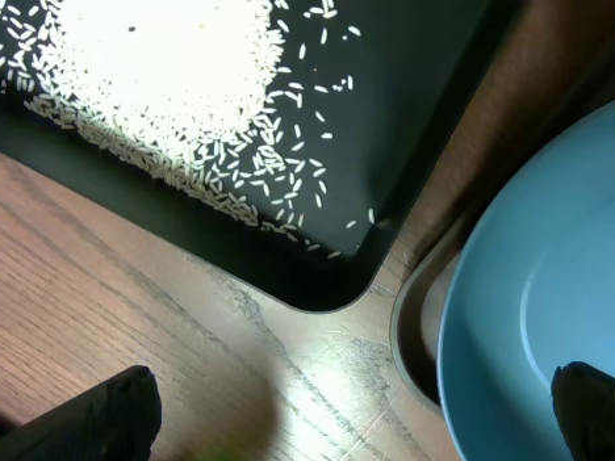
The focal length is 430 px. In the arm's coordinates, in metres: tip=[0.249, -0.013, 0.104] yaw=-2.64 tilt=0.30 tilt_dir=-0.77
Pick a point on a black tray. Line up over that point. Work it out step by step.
Black tray: pixel (418, 58)
Spot straight below the gripper: (368, 286)
Offset right in the picture: about 0.019 m
Offset up in the picture: about 0.095 m
Picture right, in the arm's axes = (cos(yaw), sin(yaw)) = (cos(-2.64), sin(-2.64)) = (-0.877, -0.481)
Picture up, in the arm's axes = (-sin(yaw), cos(yaw)) = (0.481, -0.877)
Move = offset right * picture right + offset up * picture up = 0.019 * (-0.877, -0.481) + 0.095 * (0.481, -0.877) = (0.029, -0.092) m
New position = tip + move = (0.249, -0.013) + (0.029, -0.092) = (0.278, -0.105) m
Length of the move = sqrt(0.029^2 + (-0.092)^2) = 0.096 m
Lined up to begin with (within 0.02 m)? 0.096 >= 0.02, so no
